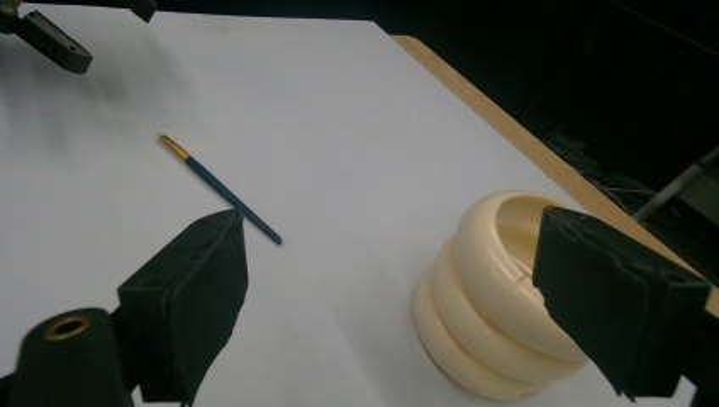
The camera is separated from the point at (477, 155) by 43 cm.
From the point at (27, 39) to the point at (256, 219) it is 20 cm.
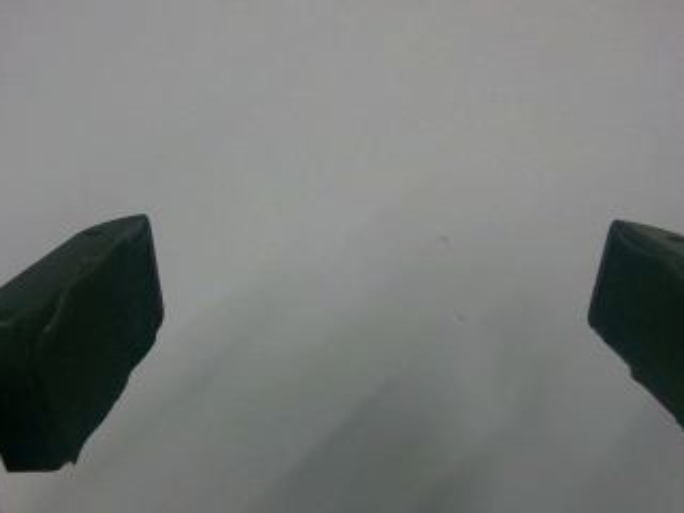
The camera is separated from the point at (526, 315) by 15 cm.
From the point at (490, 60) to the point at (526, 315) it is 13 cm.
